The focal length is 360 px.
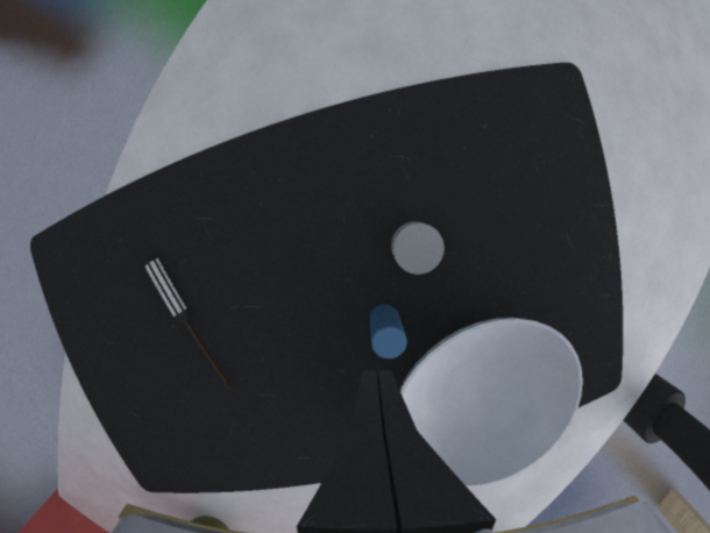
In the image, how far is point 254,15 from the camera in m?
0.276

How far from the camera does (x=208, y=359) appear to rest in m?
0.331

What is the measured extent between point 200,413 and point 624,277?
0.501 metres

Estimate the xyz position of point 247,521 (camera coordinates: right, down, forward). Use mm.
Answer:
(-150, 355, 394)

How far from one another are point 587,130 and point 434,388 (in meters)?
0.306

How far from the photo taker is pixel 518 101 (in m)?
0.289

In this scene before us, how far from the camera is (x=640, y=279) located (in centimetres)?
32.1

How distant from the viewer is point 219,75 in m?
0.288

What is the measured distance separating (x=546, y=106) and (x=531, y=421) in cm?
32.5

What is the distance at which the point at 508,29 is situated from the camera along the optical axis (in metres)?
0.275

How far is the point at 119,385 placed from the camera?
354 mm

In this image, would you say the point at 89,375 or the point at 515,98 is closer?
the point at 515,98

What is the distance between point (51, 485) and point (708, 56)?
2.887 m

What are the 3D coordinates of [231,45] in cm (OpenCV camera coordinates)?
(-11.9, -21.0, 28.3)

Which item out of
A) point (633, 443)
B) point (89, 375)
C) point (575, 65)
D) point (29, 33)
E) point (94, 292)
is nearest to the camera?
point (575, 65)

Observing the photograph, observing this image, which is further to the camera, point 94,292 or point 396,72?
point 94,292

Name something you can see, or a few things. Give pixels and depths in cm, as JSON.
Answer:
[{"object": "bowl", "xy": [495, 397], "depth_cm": 34.2}, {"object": "cylinder", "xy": [387, 332], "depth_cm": 27.0}, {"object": "screwdriver", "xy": [176, 304], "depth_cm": 31.6}, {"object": "cap", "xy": [417, 247], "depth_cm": 29.5}]

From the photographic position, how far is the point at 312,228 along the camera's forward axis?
1.034ft
